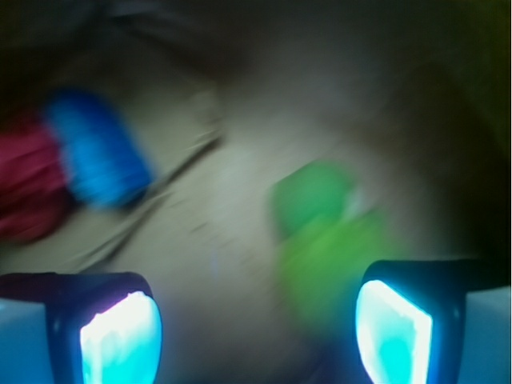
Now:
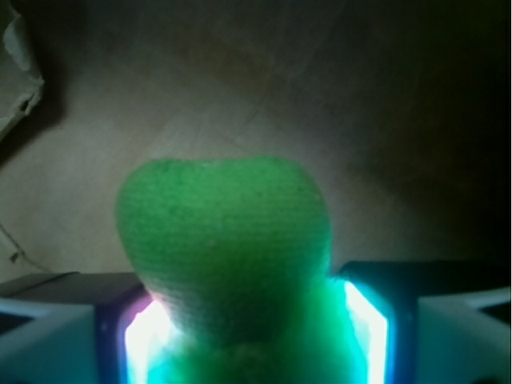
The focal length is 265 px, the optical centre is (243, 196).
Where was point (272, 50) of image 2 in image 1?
[353, 106]
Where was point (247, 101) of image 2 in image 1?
[336, 133]
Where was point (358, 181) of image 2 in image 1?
[403, 180]
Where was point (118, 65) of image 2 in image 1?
[252, 110]
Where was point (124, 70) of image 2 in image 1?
[256, 114]
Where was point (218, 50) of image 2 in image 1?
[318, 104]
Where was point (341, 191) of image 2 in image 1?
[393, 186]
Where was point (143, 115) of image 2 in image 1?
[271, 142]
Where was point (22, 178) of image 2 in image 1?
[199, 181]
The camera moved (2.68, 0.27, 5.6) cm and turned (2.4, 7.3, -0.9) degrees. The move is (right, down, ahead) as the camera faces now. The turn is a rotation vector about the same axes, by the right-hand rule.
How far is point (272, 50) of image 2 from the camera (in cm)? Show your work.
Match in image 1: (353, 106)
Lens distortion: small
Corrected for the turn = (353, 106) rotated by (-2.4, -7.3, 0.9) degrees = (315, 123)
Disparity in y = 123 - 50 = 73 px
Pixels from centre = 123 - 196 = -73 px
Depth = (focal length × move down - pixels from centre × move ahead) / disparity = (265 × 0.27 - (-73) × 5.6) / 73 = (71.55 - (-408.8)) / 73 = 480.35 / 73 = 6.6 cm
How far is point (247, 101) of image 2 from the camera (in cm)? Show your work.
Match in image 1: (336, 133)
Lens distortion: small
Corrected for the turn = (336, 133) rotated by (-2.4, -7.3, 0.9) degrees = (300, 148)
Disparity in x = 300 - 247 = 53 px
Pixels from centre = 300 - 243 = 57 px
Depth = (focal length × move right - pixels from centre × move ahead) / disparity = (265 × 2.68 - 57 × 5.6) / 53 = (710.2 - 319.2) / 53 = 391 / 53 = 7.4 cm
